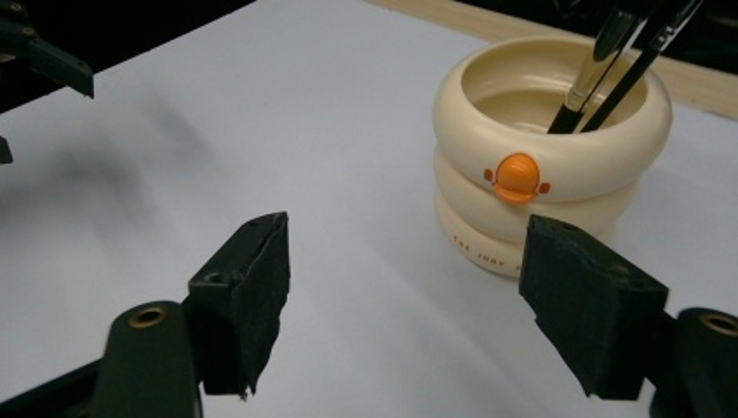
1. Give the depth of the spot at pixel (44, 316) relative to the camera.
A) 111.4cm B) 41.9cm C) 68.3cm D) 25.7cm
D
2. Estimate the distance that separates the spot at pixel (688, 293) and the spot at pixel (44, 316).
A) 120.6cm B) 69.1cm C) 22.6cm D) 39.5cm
D
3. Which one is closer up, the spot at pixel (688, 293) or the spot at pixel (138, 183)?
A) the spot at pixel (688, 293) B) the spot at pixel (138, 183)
A
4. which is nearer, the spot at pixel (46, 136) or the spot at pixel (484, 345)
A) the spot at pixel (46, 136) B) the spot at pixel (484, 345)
B
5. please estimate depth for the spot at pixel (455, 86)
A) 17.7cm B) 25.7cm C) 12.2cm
A
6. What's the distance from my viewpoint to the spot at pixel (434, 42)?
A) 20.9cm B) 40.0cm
B
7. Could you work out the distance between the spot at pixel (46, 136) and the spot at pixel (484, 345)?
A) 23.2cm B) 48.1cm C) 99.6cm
B
